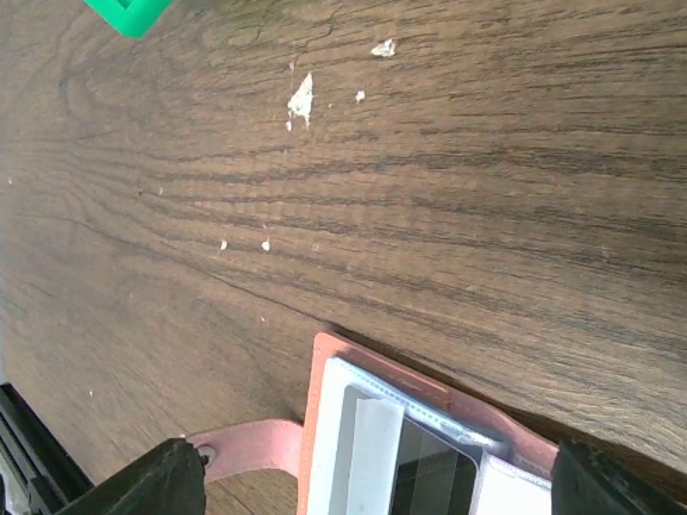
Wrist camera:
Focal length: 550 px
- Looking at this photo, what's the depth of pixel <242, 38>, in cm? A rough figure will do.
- 23 cm.
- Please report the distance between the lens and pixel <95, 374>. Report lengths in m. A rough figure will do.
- 0.38 m.
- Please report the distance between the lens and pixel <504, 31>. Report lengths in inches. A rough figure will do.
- 6 in.
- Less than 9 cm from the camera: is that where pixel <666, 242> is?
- No.
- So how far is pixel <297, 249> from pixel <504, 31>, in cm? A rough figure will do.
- 11 cm.
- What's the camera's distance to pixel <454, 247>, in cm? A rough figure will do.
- 15 cm.
